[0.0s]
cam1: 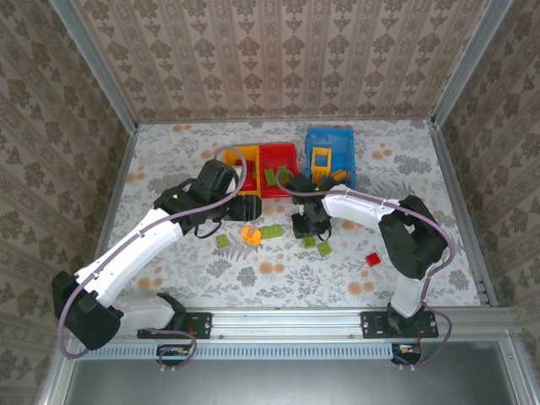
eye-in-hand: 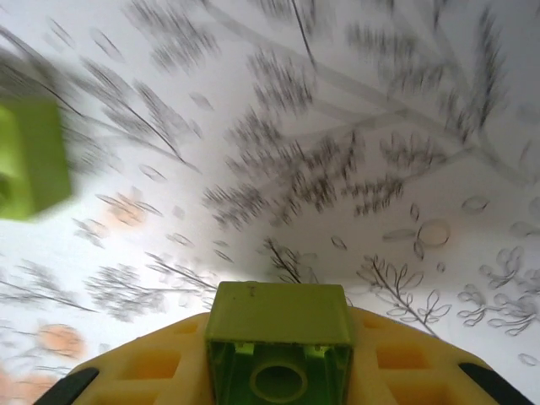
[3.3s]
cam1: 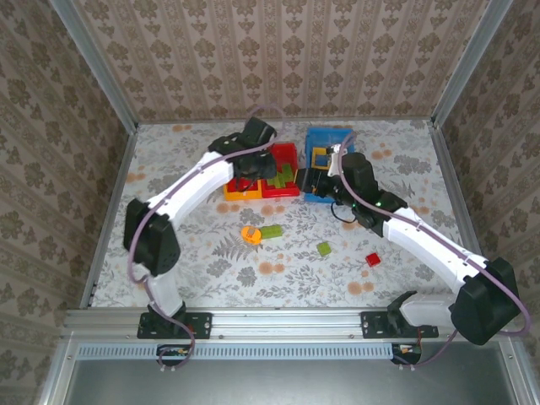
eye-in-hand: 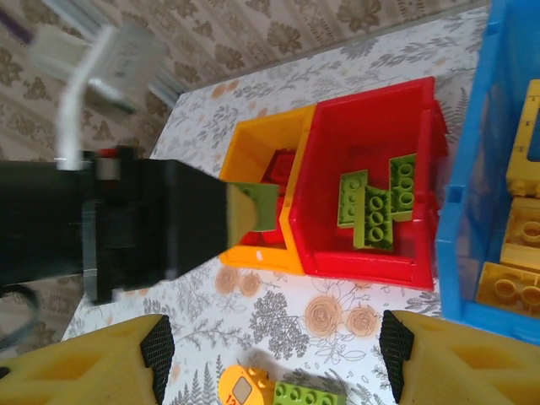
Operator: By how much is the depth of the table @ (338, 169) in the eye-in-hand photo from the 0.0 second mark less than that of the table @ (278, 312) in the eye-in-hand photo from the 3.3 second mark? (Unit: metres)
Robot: 0.270 metres
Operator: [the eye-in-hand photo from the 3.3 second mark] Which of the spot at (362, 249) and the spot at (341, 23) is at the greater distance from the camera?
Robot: the spot at (341, 23)
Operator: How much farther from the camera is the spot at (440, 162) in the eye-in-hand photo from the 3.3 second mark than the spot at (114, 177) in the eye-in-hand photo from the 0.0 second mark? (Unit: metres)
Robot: 0.226 metres
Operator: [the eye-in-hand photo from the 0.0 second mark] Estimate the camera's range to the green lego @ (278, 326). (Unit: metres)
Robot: 0.073 metres
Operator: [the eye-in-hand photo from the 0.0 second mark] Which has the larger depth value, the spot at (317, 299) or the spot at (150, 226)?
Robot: the spot at (150, 226)
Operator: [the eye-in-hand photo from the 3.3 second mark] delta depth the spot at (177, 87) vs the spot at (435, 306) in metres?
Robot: 0.524 metres
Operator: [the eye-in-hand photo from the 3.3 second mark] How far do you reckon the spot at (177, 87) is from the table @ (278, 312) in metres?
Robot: 0.643 metres
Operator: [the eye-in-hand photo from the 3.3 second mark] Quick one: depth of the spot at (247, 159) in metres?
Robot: 0.431 metres
